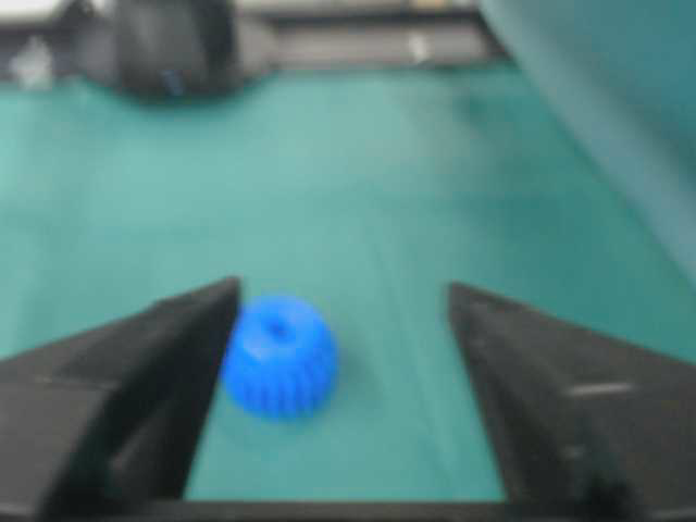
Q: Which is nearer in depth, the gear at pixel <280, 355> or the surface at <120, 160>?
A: gear at pixel <280, 355>
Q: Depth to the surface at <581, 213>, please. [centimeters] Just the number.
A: 56.9
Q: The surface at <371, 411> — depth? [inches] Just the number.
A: 16.0
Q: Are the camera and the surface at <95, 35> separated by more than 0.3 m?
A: Yep
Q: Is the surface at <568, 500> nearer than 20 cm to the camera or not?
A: Yep
